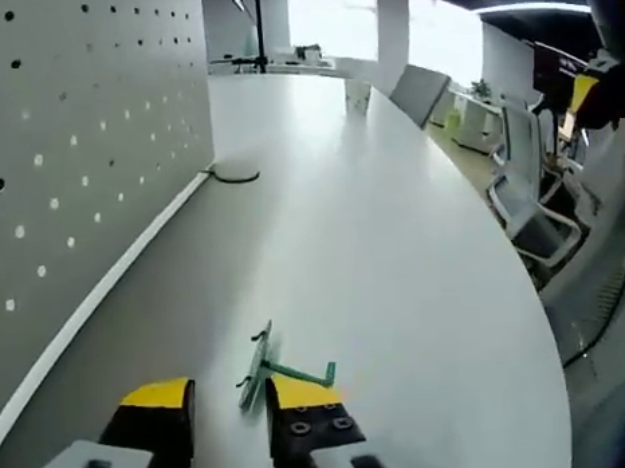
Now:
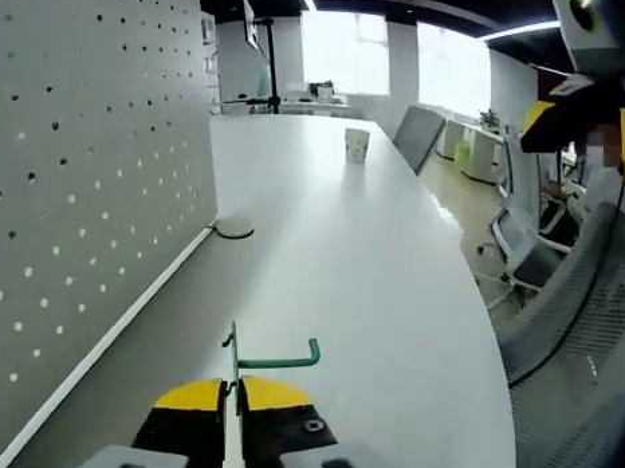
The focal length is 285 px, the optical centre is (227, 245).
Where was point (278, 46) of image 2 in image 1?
[264, 9]
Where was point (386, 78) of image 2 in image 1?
[376, 44]
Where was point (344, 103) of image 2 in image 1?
[331, 66]
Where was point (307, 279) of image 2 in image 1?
[332, 227]
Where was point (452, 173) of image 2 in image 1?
[443, 139]
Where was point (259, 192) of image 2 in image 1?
[258, 138]
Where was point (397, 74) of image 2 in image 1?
[386, 41]
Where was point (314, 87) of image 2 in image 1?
[301, 51]
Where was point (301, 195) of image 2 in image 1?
[305, 141]
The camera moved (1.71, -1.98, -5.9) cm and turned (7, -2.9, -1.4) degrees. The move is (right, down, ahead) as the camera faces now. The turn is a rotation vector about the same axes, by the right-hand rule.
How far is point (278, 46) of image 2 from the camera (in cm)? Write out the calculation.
In image 1: (264, 9)
Lens distortion: too large to triangulate
Depth by eye ≈ 455.6 cm
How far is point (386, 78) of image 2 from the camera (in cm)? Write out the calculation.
In image 1: (376, 44)
Lens distortion: too large to triangulate
Depth by eye ≈ 410.3 cm
